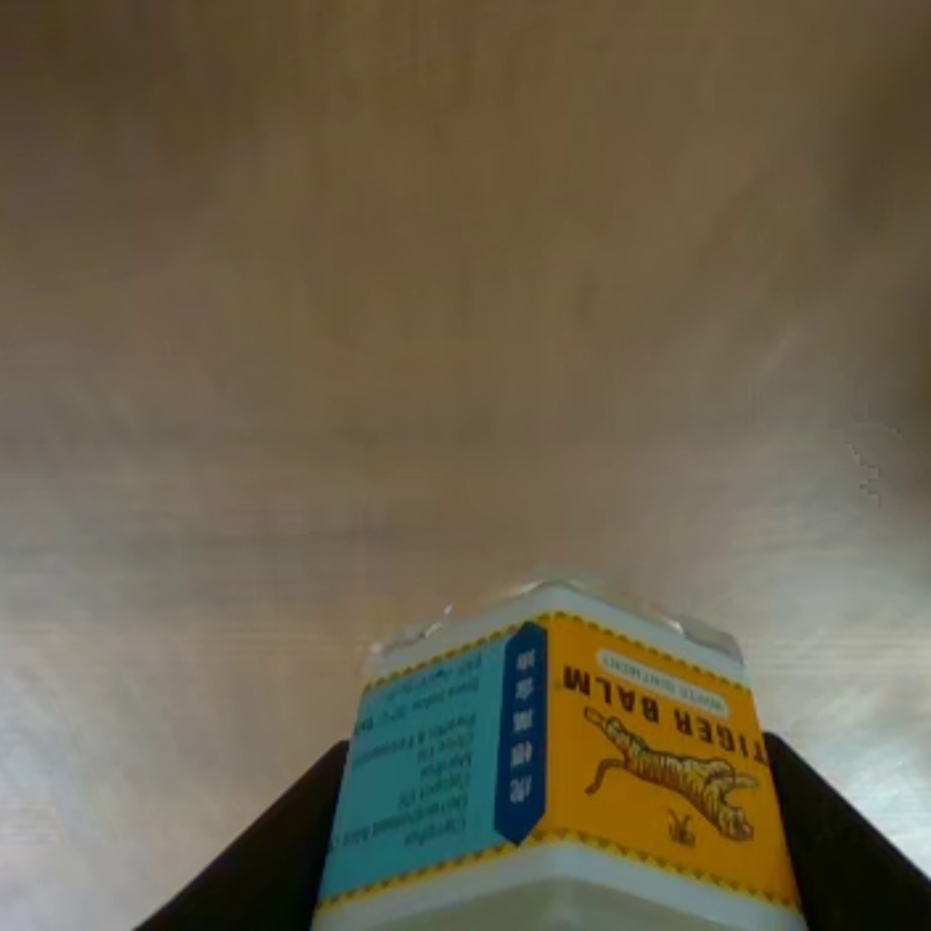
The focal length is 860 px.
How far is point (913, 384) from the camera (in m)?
0.178
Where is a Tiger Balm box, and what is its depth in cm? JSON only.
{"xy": [559, 810], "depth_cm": 6.3}
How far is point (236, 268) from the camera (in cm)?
16.0
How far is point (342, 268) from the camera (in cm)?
16.1
